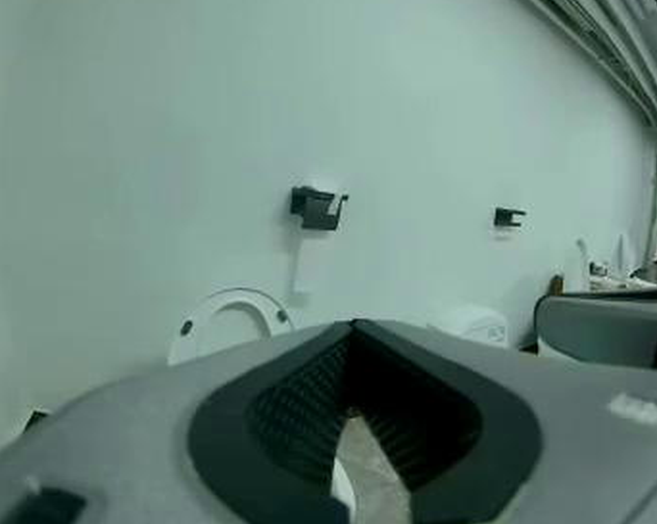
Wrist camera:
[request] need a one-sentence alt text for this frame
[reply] A robot gripper's view of a bathroom wall with a toilet paper holder and a raised toilet seat.
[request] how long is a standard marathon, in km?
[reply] About 42.2 km
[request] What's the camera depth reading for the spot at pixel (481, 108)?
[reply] 120.2 centimeters
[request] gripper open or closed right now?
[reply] Open at least partway, gap visible between the fingers
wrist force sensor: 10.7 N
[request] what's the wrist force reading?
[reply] 10.7 N
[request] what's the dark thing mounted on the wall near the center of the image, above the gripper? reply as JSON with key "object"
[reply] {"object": "toilet paper holder"}
